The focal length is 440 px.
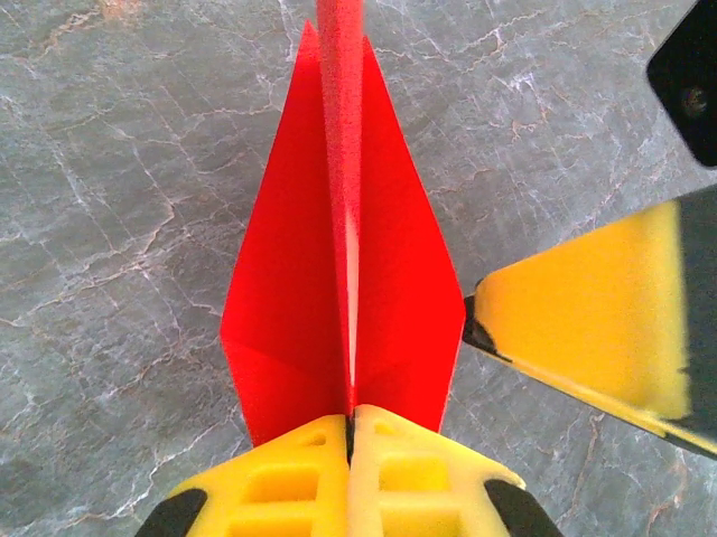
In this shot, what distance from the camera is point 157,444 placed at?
13.0 centimetres

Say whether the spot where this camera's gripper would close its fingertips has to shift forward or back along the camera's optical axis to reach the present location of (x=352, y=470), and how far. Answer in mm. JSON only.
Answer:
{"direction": "back", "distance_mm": 27}

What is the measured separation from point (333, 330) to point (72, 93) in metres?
0.11

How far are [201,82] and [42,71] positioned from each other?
4.8cm

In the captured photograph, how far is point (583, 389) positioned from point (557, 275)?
0.02 metres

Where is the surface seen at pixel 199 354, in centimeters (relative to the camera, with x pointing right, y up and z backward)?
(-4.9, -2.7, -14.0)

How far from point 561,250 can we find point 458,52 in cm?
18.7

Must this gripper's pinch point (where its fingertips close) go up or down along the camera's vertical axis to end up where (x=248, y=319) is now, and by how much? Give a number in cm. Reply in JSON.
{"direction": "up", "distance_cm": 2.2}

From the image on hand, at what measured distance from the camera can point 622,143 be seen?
0.30 meters

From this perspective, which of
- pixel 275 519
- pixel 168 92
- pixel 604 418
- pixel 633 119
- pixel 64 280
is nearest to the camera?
pixel 275 519

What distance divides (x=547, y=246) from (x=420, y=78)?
0.362 ft

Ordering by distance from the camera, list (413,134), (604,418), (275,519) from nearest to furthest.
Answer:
1. (275,519)
2. (413,134)
3. (604,418)

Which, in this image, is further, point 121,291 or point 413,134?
point 413,134

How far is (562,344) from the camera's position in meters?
0.08

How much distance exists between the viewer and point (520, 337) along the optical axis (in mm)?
87

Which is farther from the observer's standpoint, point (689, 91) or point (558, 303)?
point (689, 91)

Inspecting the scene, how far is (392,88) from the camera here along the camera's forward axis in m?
0.20

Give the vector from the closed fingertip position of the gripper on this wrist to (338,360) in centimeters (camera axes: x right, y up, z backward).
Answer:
(-0.5, 1.3, -1.2)

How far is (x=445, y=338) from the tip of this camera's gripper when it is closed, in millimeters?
35

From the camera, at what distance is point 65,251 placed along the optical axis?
128 mm

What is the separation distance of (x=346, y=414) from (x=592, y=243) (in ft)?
0.20

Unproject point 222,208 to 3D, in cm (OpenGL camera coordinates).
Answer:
(-4.6, 2.1, -15.3)

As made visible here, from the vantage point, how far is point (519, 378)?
0.21 meters

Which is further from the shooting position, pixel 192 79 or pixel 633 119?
pixel 633 119

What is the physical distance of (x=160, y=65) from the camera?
152mm

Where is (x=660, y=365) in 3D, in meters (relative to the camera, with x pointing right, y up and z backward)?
(0.048, -0.015, -0.068)

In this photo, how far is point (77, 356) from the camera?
12.4 centimetres
